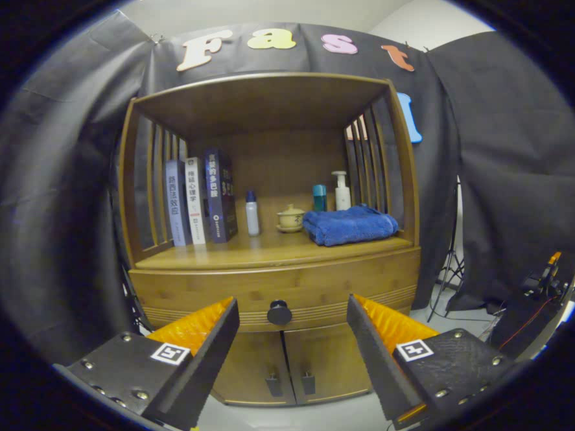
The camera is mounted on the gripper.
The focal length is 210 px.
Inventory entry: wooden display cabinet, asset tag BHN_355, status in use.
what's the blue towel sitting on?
The blue towel is on the wooden cabinet's open shelf.
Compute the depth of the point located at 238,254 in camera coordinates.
I'd say 39.7 cm.
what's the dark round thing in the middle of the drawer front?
a black knob
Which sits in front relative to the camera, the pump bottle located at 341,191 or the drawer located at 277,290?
The drawer, I think.
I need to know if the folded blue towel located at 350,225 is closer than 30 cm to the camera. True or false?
false
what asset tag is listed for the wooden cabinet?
The cabinet's asset tag is BHN_355.
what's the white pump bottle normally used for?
It's used to dispense a liquid such as soap or lotion.
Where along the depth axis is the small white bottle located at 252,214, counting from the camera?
58.3 cm, roughly.
